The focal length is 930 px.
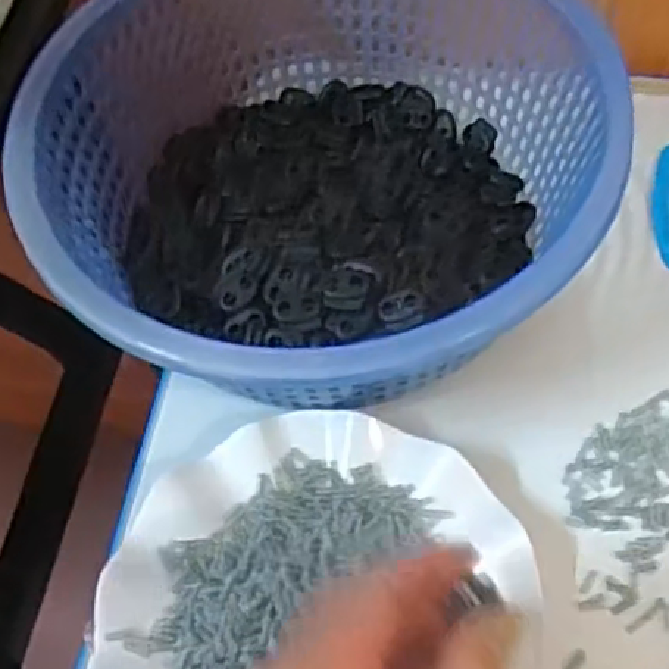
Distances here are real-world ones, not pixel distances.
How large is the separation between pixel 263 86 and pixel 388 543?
11.27 inches

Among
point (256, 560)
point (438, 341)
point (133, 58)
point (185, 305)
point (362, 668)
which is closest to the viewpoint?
point (362, 668)

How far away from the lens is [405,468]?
0.423 m

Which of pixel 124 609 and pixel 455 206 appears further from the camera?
pixel 455 206

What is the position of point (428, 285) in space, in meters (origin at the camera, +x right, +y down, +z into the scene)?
(0.041, -0.021, 0.409)

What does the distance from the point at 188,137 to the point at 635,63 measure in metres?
0.269

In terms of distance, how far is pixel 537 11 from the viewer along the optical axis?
0.463 meters

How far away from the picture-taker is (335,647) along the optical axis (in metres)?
0.257

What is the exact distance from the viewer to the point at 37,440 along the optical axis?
59.5cm

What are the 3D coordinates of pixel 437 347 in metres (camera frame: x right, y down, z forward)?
(0.041, 0.005, 0.366)

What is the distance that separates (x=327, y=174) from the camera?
0.492m

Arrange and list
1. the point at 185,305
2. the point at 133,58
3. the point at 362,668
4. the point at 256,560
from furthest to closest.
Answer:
the point at 133,58
the point at 185,305
the point at 256,560
the point at 362,668

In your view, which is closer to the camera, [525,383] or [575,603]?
[575,603]

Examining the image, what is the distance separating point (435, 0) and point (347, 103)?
0.074 meters

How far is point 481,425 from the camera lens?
450mm

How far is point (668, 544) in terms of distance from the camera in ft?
1.349

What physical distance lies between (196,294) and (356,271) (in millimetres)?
87

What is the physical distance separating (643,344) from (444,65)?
19.4 centimetres

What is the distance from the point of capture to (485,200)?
0.490 m

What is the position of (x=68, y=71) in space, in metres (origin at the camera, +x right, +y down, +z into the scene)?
(-0.131, -0.129, 0.469)

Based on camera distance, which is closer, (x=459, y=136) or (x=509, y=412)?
(x=509, y=412)

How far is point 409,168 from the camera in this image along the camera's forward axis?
499mm

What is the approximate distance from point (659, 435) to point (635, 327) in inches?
2.48
